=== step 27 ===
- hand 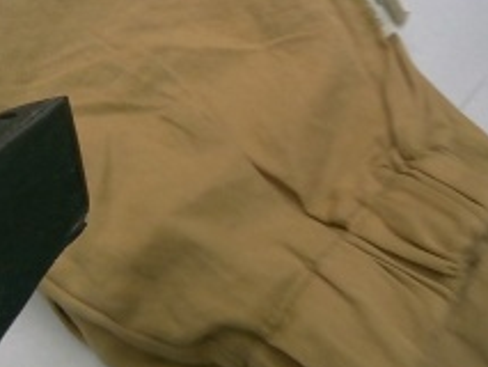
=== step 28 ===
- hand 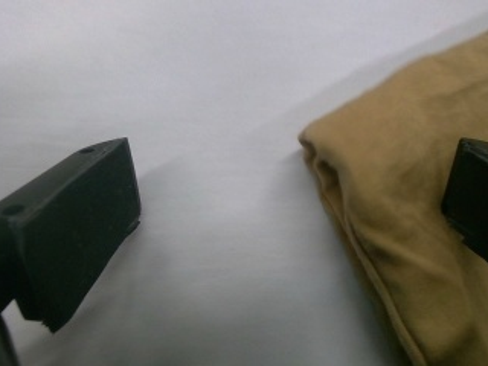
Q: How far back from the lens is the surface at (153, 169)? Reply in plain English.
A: The camera is 10.3 centimeters from the surface at (153, 169).
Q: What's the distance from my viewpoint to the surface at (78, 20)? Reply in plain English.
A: Roughly 11.8 centimeters from the viewpoint.
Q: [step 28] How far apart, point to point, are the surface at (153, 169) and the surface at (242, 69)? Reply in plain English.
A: About 4.5 centimeters apart.
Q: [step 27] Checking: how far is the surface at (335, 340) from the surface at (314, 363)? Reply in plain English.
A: I'd say 0.8 centimeters.
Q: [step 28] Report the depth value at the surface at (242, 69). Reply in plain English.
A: Approximately 11.3 centimeters.
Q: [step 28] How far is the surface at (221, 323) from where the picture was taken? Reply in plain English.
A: Around 9.1 centimeters.
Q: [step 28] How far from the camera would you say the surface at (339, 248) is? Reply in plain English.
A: Approximately 8.6 centimeters.
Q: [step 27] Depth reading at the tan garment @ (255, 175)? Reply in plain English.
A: 15.7 centimeters or so.
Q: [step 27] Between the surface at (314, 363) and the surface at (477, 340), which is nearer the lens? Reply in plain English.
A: The surface at (314, 363) is closer.
